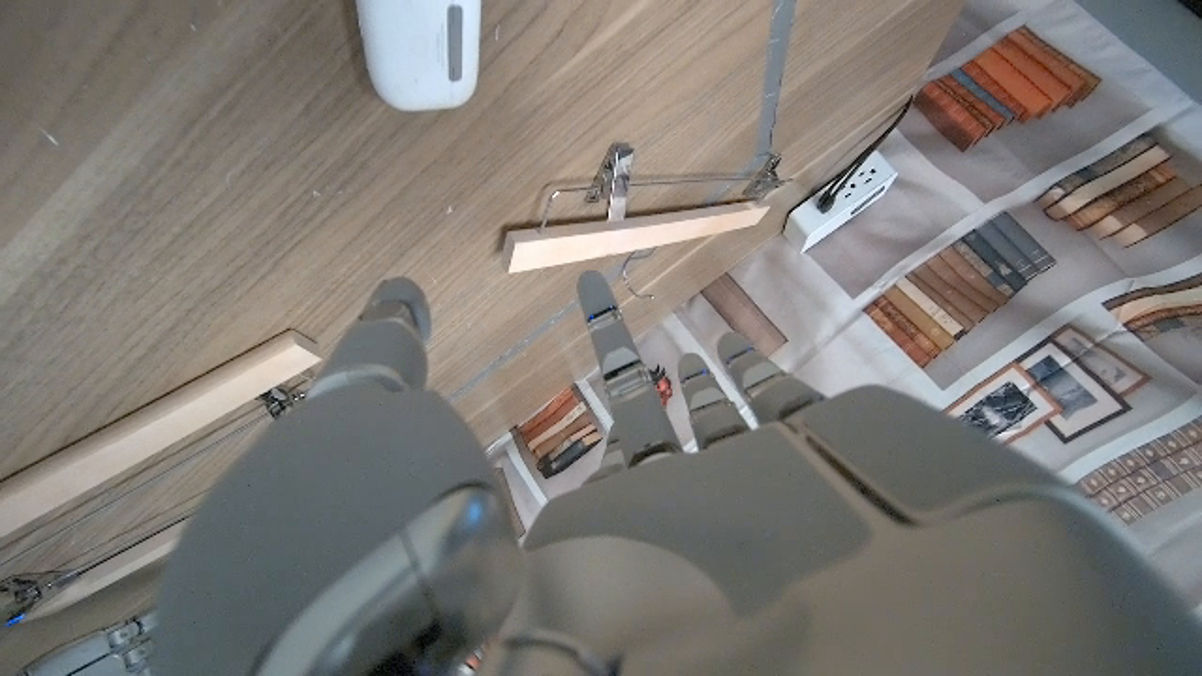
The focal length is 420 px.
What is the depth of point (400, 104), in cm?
17.3
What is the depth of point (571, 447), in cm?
72.5
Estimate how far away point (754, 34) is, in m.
0.275
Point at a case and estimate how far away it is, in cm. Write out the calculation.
Position in the image: (423, 47)
Endpoints: (365, 56), (477, 56)
Span in the image = 477 - 365 = 112 px
True span ≈ 4.2 cm
Distance = focal length × true span / span in the image = 420 × 4.2 / 112 = 15.8 cm
